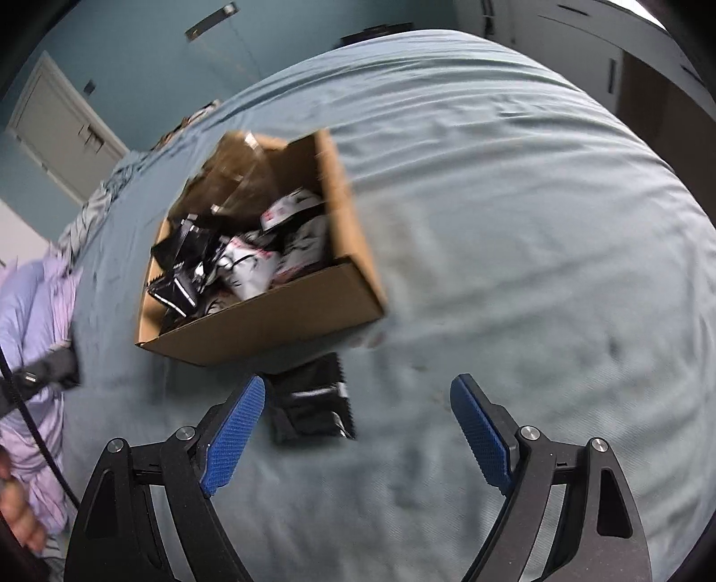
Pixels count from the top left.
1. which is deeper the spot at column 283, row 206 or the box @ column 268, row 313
The farther one is the spot at column 283, row 206.
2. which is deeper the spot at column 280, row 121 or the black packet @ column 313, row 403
The farther one is the spot at column 280, row 121.
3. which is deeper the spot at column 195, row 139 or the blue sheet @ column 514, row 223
The farther one is the spot at column 195, row 139.
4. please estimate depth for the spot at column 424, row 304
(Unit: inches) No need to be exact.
The depth is 7 inches.
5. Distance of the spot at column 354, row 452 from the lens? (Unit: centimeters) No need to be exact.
Roughly 16 centimeters from the viewpoint.
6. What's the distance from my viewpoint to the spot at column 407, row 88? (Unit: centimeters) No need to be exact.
The camera is 32 centimeters from the spot at column 407, row 88.
